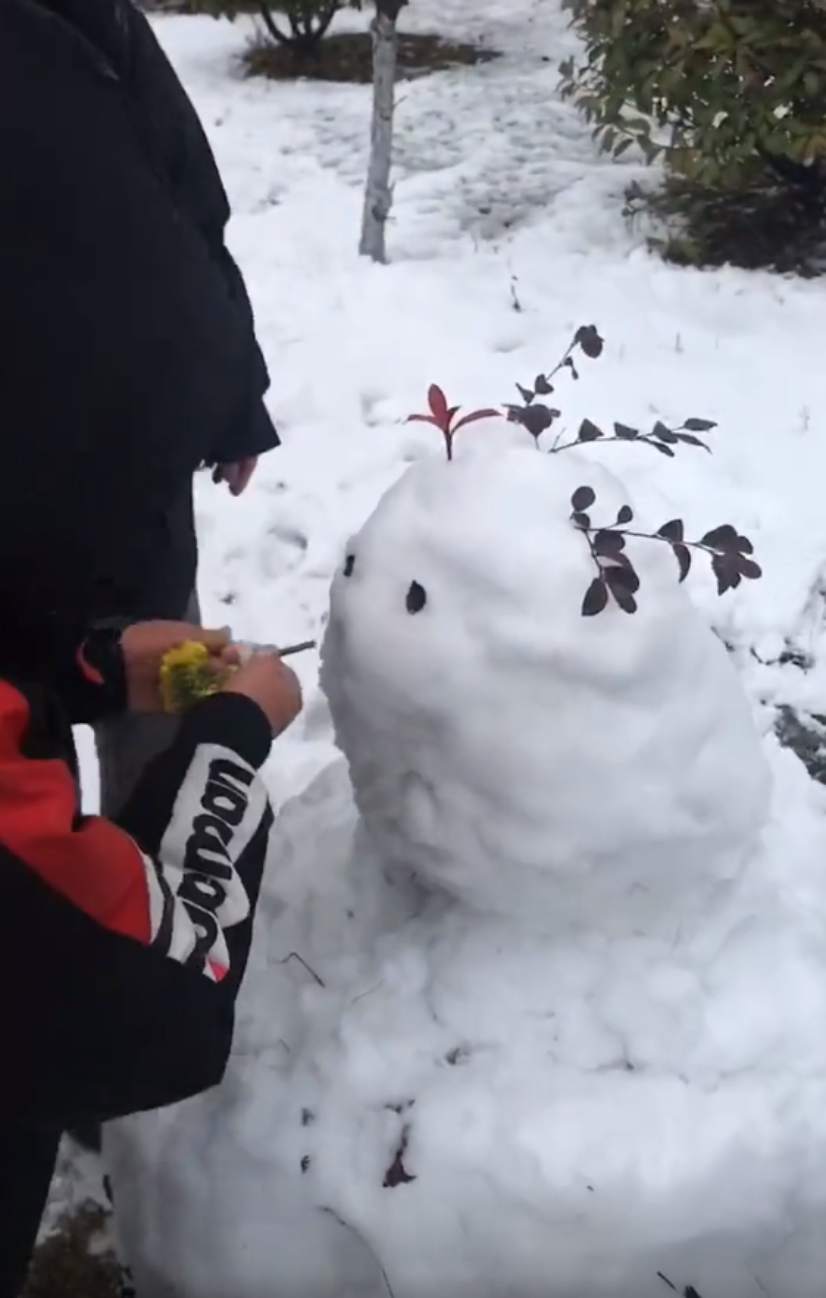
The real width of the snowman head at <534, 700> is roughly 44 centimetres.
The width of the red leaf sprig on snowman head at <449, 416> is 9 centimetres.
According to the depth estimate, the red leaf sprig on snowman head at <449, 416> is 163 centimetres from the camera.
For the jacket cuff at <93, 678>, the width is 9 centimetres.
